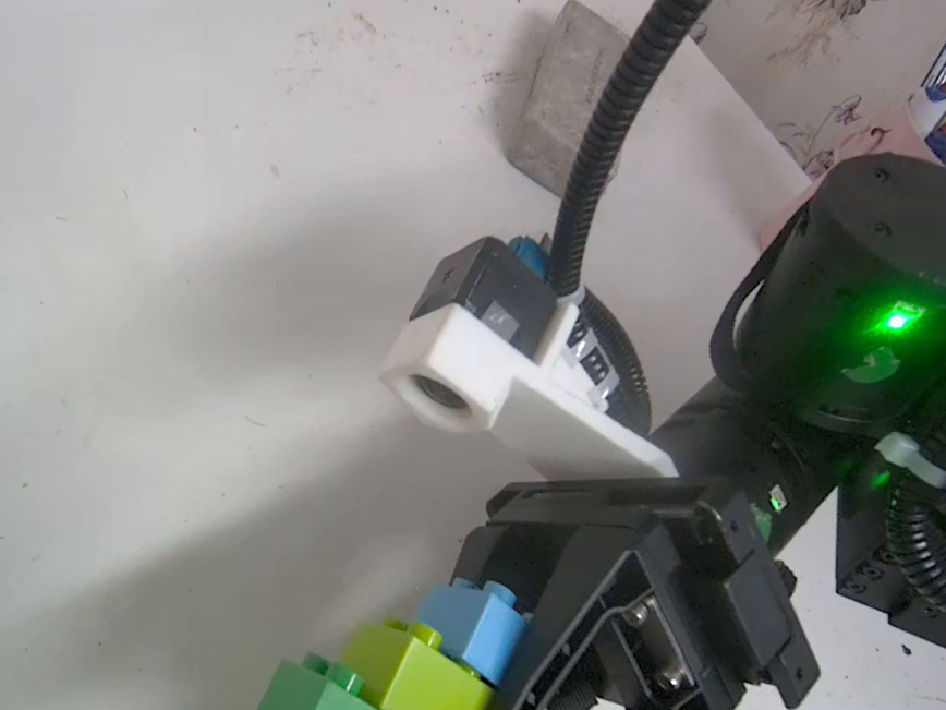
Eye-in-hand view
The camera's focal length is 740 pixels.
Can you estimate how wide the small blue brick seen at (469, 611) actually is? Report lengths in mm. 27mm
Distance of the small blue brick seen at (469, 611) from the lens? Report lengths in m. Roughly 0.200m from the viewpoint.
